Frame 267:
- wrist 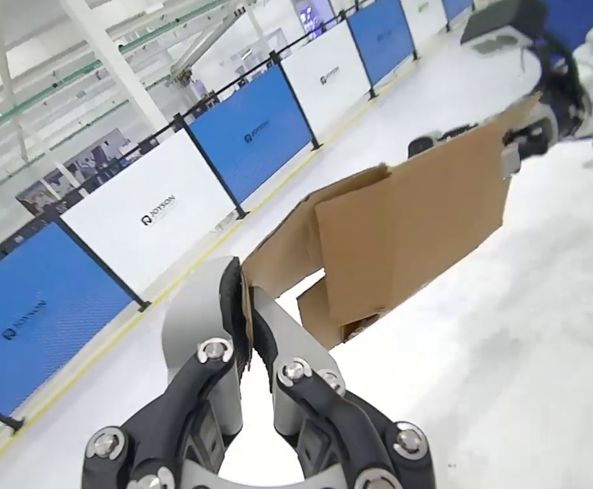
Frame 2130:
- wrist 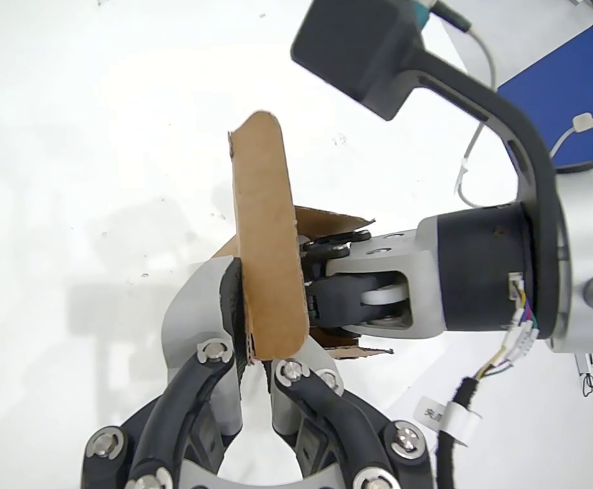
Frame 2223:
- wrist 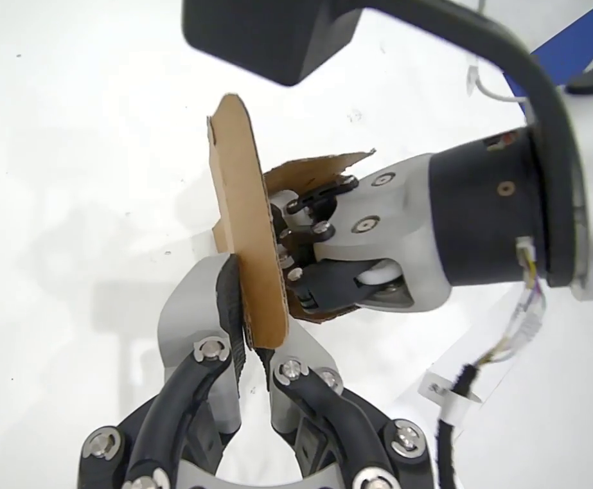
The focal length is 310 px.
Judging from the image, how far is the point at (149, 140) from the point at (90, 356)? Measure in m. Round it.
I get 0.18 m.
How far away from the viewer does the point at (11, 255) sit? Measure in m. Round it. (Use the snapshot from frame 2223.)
Its depth is about 0.18 m.
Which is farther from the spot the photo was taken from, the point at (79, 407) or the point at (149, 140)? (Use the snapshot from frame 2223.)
That would be the point at (149, 140).
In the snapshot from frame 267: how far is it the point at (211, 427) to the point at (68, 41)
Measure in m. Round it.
It comes to 5.89 m.
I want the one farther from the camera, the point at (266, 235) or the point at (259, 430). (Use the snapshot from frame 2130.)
It would be the point at (259, 430).
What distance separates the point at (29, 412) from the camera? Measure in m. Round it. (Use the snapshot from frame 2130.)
It's about 0.15 m away.
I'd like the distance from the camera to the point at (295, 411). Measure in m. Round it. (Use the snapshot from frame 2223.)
0.08 m from the camera.
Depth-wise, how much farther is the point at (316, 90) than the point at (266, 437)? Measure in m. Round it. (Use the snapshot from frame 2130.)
0.17 m behind.
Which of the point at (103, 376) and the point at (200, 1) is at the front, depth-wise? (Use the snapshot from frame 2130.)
It's the point at (103, 376).
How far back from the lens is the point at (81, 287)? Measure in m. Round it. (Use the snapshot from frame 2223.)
Estimated at 0.19 m.
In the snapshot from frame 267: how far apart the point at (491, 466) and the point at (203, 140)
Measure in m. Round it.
Just about 3.38 m.
